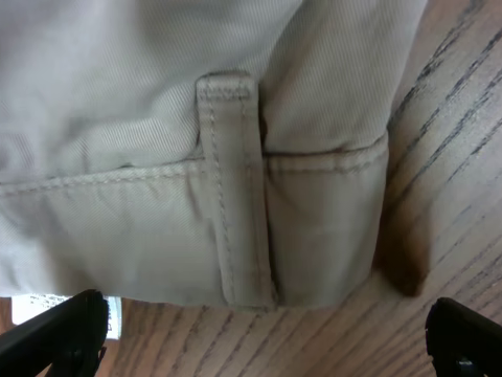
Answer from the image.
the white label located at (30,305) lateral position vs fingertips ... Left 7.8 centimeters
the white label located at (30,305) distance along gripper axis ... 1.2 centimeters
